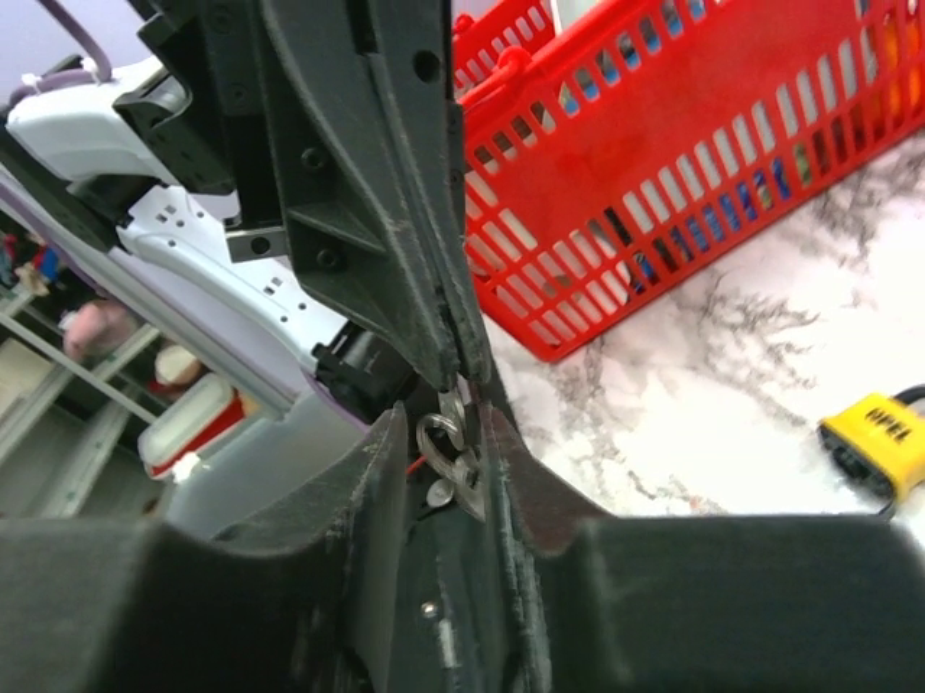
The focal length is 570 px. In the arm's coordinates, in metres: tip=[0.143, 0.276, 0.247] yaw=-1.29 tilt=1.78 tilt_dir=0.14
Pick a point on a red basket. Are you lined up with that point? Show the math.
Red basket: pixel (643, 137)
Spot straight below the gripper: below the image
Error right in the image: about 0.104 m
Error up in the image: about 0.296 m
Image right, in the arm's axes = (cos(yaw), sin(yaw)) = (cos(-1.29), sin(-1.29)) = (0.277, -0.961)
Image up, in the arm's axes = (-sin(yaw), cos(yaw)) = (0.961, 0.277)
Move = error right * image right + error up * image up = 0.104 * (0.277, -0.961) + 0.296 * (0.961, 0.277) = (0.313, -0.018) m
Goal = tip + move = (0.143, 0.276) + (0.313, -0.018) = (0.456, 0.258) m
Distance to move = sqrt(0.313^2 + (-0.018)^2) = 0.314 m
Lined up (within 0.02 m)? 0.314 >= 0.02, so no
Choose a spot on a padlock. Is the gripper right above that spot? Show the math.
Padlock: pixel (875, 441)
Spot straight below the gripper: below the image
Error right in the image: about 0.116 m
Error up in the image: about 0.091 m
Image right, in the arm's axes = (cos(yaw), sin(yaw)) = (cos(-1.29), sin(-1.29)) = (0.277, -0.961)
Image up, in the arm's axes = (-sin(yaw), cos(yaw)) = (0.961, 0.277)
Move = error right * image right + error up * image up = 0.116 * (0.277, -0.961) + 0.091 * (0.961, 0.277) = (0.120, -0.086) m
Goal = tip + move = (0.143, 0.276) + (0.120, -0.086) = (0.263, 0.190) m
Distance to move = sqrt(0.120^2 + (-0.086)^2) = 0.148 m
Lined up (within 0.02 m)? 0.148 >= 0.02, so no
